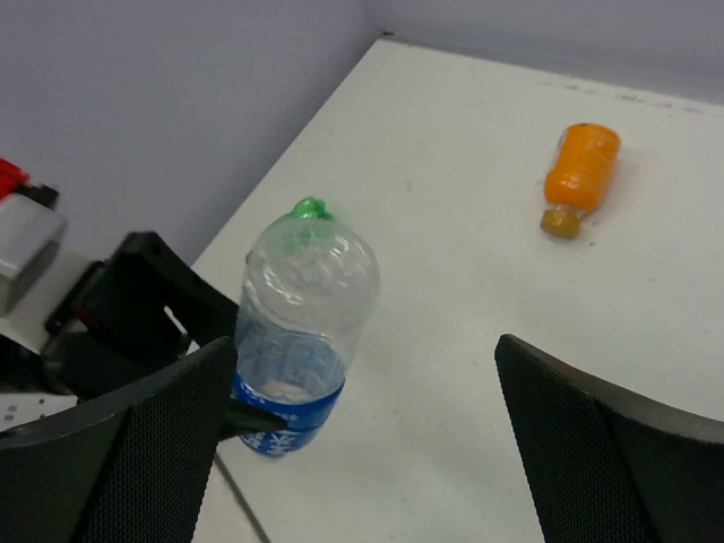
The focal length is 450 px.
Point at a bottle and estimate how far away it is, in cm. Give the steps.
Pixel: (577, 181)
Edges: (558, 236), (595, 125)
Span in pixels = √((595 − 558)² + (236 − 125)²) = 117 px
Actual span ≈ 12.3 cm
Depth = focal length × actual span / span in pixels = 450 × 12.3 / 117 = 47.3 cm
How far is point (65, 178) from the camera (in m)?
0.668
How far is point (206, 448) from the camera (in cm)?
11.9
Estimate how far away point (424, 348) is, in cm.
52.7
